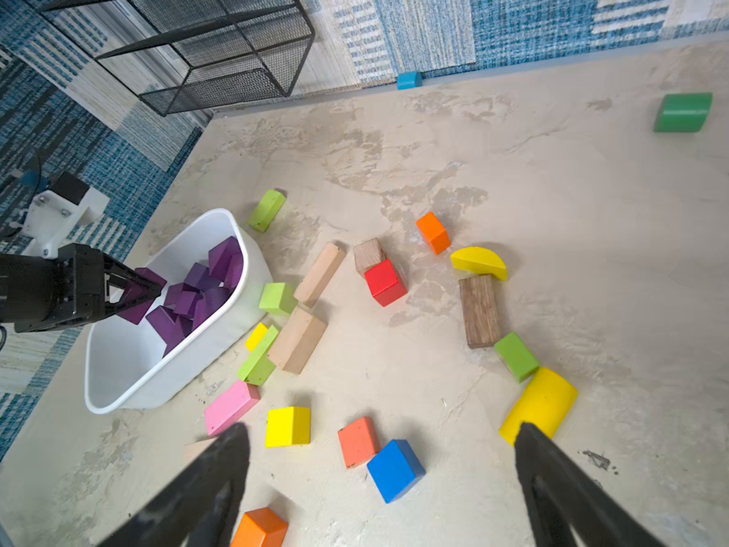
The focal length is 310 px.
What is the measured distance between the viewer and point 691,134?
0.862ft

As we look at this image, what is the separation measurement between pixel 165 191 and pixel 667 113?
86.9 centimetres

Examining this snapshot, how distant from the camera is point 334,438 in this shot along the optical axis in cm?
29.7

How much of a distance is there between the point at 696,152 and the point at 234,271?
0.500m

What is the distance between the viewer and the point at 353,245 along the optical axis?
0.384 metres

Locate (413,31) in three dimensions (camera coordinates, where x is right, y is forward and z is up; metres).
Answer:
(0.071, 0.437, 0.325)

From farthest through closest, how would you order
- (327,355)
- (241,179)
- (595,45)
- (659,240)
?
(241,179), (595,45), (327,355), (659,240)

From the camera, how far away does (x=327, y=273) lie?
37.0cm

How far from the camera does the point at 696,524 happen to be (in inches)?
7.00

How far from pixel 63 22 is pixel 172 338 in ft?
1.856

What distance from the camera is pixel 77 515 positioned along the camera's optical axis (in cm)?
39.4

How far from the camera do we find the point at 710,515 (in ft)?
0.580

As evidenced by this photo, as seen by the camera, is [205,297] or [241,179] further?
[241,179]

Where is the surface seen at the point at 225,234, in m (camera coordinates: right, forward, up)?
(-0.195, 0.448, 0.052)

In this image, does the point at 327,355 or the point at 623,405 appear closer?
the point at 623,405

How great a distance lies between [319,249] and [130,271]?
8.13 inches

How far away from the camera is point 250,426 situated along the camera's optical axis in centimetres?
34.2

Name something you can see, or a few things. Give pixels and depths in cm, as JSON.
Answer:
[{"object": "yellow cylinder", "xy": [539, 405], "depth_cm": 21.2}]
